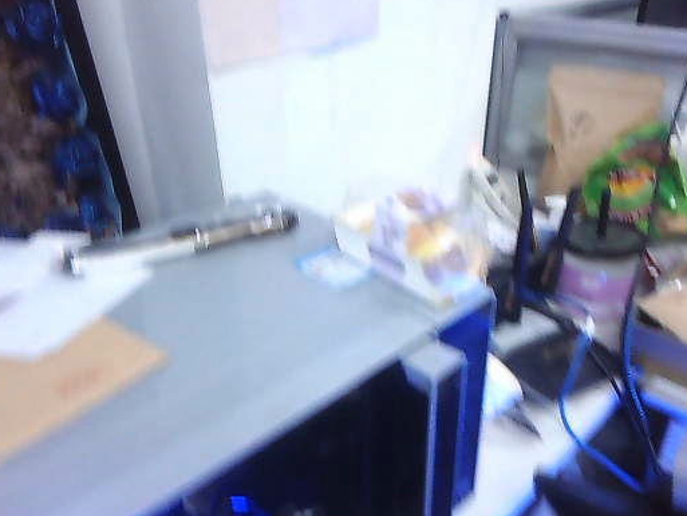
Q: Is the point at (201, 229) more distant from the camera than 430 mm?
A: yep
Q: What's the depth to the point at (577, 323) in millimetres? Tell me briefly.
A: The point at (577, 323) is at a depth of 857 mm.
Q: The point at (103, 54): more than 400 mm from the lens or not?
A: yep
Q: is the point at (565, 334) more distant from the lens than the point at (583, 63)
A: nope
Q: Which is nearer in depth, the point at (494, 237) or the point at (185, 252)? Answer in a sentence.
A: Of the two, the point at (494, 237) and the point at (185, 252), the one nearest the camera is the point at (185, 252).
